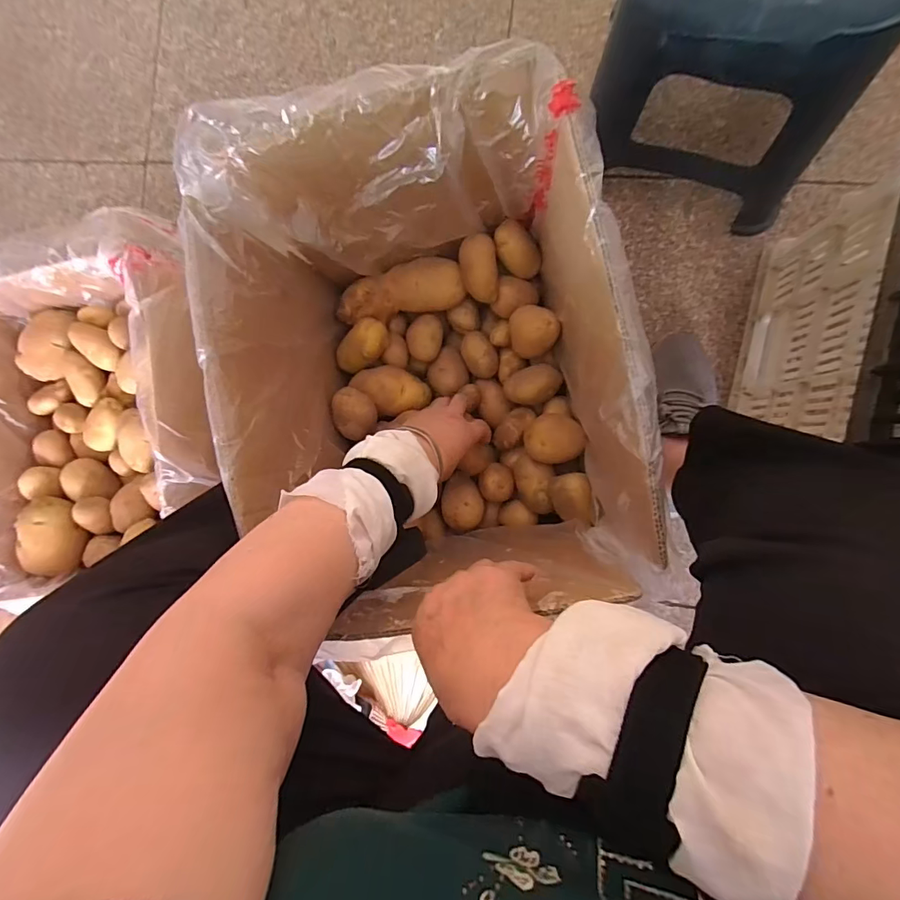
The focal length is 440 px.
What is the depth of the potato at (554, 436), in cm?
51.6
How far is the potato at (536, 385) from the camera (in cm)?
55.0
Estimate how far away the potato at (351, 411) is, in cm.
54.3
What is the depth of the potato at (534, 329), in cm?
52.7
